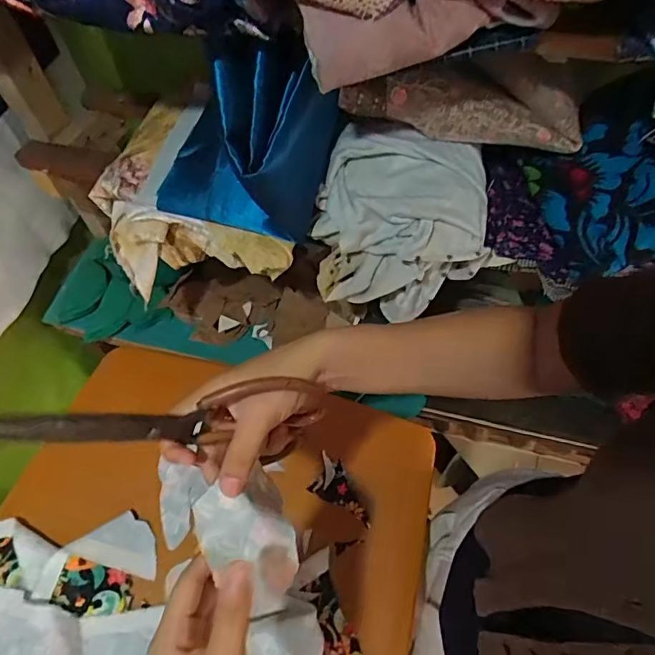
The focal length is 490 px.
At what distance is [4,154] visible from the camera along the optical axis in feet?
2.43

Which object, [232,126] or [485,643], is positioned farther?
[232,126]

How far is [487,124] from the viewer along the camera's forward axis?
0.50 m

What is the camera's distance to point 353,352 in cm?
34.3

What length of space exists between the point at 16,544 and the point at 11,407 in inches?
16.87

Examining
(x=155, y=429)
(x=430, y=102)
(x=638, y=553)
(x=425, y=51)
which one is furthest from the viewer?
(x=430, y=102)

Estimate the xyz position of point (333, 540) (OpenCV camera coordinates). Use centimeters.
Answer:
(0.7, 23.6, 54.1)

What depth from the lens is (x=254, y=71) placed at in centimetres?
45.3

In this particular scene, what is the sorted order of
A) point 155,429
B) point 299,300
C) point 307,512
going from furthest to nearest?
1. point 299,300
2. point 307,512
3. point 155,429

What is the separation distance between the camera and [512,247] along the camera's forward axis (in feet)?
1.75

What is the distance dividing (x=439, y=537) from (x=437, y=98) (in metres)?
0.47

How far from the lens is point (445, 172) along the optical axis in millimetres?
511

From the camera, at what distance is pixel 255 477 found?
35.4 centimetres

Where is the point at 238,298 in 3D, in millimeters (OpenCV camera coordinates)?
(-147, -48, 807)

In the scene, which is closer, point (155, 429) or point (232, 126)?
point (155, 429)

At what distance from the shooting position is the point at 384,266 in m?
0.55

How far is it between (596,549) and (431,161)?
15.63 inches

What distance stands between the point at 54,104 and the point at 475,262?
0.64 metres

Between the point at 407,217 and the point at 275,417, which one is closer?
the point at 275,417

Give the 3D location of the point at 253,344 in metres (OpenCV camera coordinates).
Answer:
(-0.121, 0.027, 0.800)

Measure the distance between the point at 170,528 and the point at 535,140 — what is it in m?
0.58

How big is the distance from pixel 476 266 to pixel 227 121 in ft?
0.97

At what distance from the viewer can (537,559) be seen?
0.28 m
